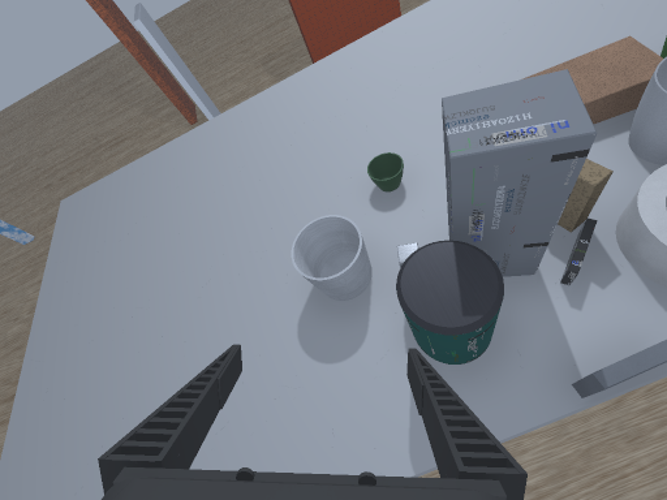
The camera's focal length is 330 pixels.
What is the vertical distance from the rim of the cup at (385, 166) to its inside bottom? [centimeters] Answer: ~2.6 cm
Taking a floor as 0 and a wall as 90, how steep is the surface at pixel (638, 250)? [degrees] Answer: ~90 deg
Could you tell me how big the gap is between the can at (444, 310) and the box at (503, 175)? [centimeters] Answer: ~1.3 cm
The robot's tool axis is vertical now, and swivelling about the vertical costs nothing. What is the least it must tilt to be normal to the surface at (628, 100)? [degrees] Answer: ~90 deg
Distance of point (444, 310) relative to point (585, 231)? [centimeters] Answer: ~18.1 cm
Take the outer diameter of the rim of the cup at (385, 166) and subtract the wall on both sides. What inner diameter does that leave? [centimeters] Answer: ~4.2 cm
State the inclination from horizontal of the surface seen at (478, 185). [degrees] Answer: ~90 deg
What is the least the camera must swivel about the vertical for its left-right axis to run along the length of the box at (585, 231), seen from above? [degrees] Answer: ~58 deg
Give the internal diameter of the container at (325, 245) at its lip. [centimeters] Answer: ~7.1 cm
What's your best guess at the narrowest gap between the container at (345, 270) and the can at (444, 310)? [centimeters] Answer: ~5.5 cm
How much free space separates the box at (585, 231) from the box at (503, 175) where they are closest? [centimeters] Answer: ~2.1 cm
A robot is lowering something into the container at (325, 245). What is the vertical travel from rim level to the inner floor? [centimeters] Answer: ~6.7 cm
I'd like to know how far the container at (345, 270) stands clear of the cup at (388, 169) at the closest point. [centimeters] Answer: ~8.2 cm
